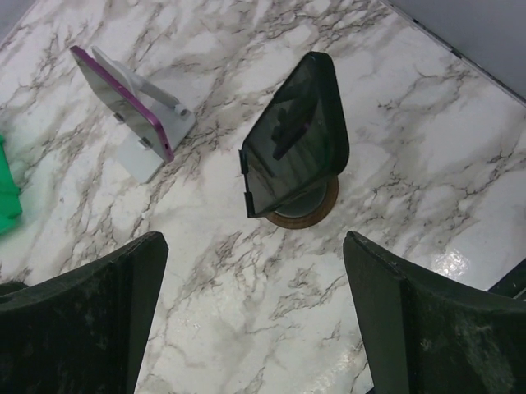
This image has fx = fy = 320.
Q1. Is the white stand at pixel (140, 159) closer to the left or right edge of the photo?
A1. left

Q2. Relative to the purple-edged phone, does the gripper go toward or away from it when sliding slightly right in the camera's view?
A2. away from

Q3. If the camera had to face away from the purple-edged phone, which way would it rotate, left or right?
A3. right

